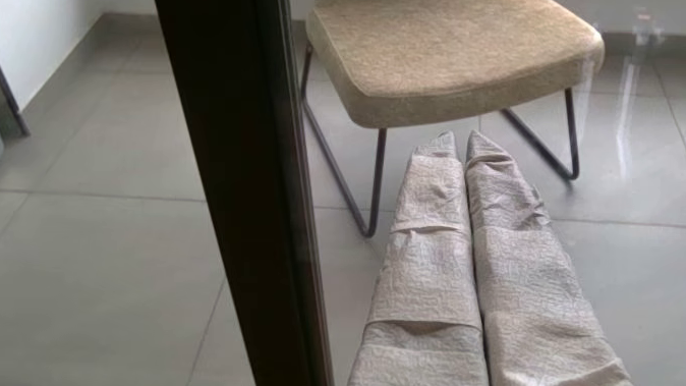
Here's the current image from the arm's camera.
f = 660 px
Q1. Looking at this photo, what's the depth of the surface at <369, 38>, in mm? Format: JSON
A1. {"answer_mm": 1429}

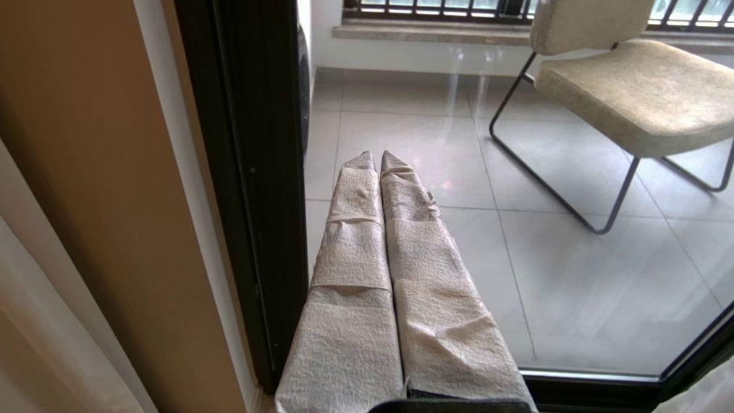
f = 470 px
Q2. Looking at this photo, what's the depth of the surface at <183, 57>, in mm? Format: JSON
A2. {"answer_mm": 511}

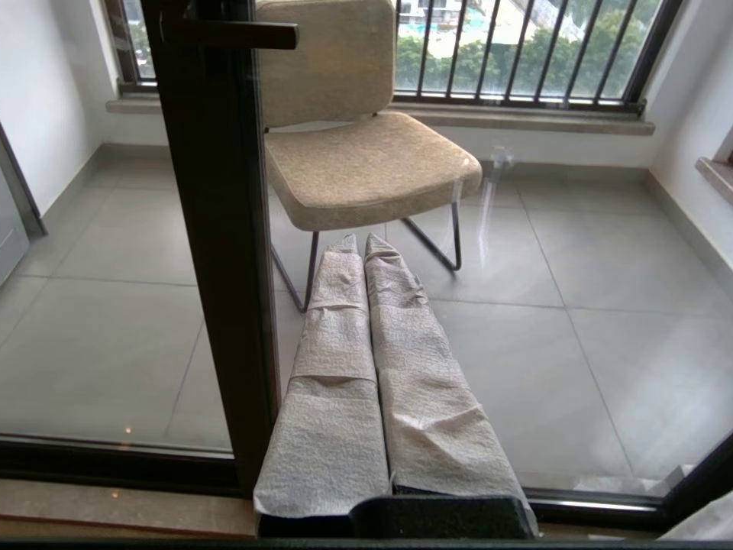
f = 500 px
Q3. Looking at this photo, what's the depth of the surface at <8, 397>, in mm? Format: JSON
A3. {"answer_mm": 1202}

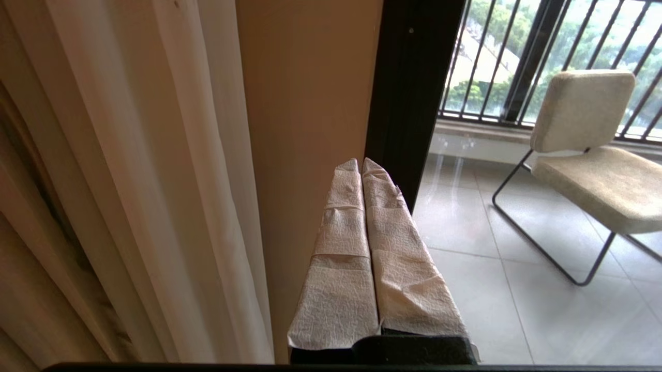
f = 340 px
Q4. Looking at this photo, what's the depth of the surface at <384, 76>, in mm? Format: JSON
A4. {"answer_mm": 496}

